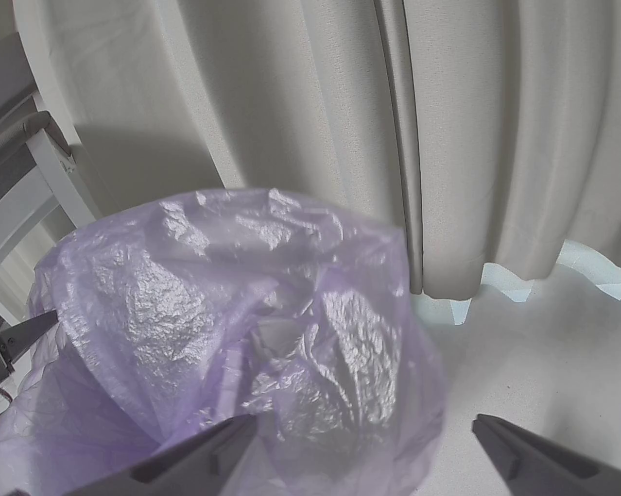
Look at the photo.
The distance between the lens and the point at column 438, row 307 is 354 mm.
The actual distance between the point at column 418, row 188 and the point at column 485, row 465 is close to 324 mm.
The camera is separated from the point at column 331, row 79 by 200 mm.
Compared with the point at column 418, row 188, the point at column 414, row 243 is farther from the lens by 41 mm.
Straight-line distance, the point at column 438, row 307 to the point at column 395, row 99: 301 mm.
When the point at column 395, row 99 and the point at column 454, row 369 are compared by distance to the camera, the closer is the point at column 395, row 99.
